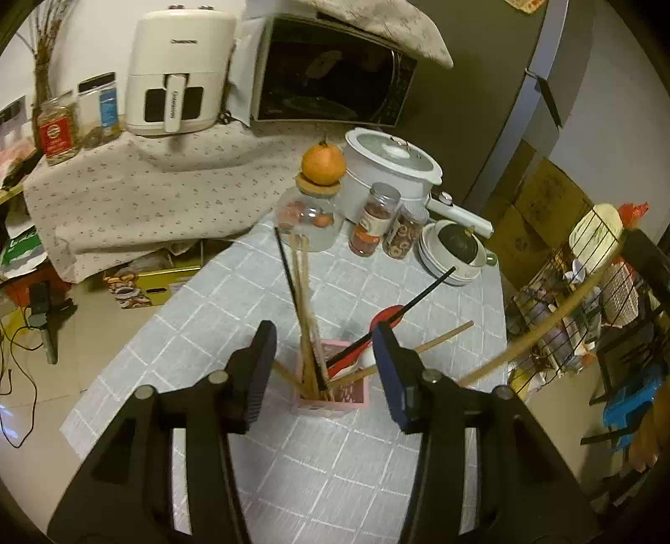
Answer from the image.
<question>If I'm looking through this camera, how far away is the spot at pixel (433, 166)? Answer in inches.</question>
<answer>I'd estimate 20.7 in.</answer>
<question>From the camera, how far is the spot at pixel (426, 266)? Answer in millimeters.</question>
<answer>Close to 547 mm.</answer>
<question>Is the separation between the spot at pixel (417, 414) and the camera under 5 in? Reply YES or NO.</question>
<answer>YES</answer>
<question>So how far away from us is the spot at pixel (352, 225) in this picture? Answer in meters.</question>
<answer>I'd estimate 0.591 m.</answer>
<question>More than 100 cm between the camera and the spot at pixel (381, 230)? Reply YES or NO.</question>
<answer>NO</answer>
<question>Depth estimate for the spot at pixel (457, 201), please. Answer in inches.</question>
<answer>30.7 in.</answer>
